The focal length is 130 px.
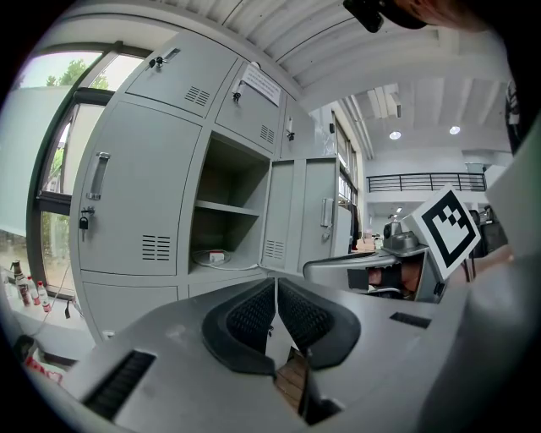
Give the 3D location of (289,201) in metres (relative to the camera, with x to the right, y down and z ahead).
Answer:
(0.059, -0.051, 0.447)

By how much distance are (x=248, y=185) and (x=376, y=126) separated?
20.393 feet

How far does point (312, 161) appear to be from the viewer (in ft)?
1.41

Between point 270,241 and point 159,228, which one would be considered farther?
point 270,241

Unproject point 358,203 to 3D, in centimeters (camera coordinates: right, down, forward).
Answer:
(397.2, -58.9, 523.5)

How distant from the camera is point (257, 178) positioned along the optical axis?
1.899 ft

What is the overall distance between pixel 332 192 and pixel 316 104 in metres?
1.71

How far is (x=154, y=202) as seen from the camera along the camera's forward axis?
9.23 inches

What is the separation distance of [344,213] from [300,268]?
686mm

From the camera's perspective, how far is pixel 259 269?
461 millimetres

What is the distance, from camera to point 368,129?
13.061 feet

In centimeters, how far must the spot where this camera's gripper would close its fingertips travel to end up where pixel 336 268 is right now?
5.5

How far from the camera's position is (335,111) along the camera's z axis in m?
3.35

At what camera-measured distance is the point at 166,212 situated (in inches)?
10.03

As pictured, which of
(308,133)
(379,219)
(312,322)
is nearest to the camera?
(312,322)

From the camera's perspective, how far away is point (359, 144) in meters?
4.75

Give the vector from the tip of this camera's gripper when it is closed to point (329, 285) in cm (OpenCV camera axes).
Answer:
(5.0, 1.8, 0.5)

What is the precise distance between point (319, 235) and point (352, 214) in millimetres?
2287

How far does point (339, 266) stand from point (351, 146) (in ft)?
23.03

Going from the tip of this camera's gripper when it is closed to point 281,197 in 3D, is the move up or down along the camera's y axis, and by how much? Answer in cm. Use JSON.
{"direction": "up", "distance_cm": 12.2}

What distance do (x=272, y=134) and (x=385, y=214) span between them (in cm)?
662.5

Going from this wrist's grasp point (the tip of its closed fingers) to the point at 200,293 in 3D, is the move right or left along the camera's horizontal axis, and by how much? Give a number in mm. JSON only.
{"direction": "left", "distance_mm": 217}

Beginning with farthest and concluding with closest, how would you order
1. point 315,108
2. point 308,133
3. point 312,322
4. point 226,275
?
point 315,108, point 308,133, point 226,275, point 312,322

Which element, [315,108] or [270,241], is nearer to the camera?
[270,241]

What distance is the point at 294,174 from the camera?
1.448 feet

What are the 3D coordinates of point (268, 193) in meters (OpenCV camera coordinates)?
(-0.016, -0.087, 0.476)

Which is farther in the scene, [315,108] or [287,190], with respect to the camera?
[315,108]
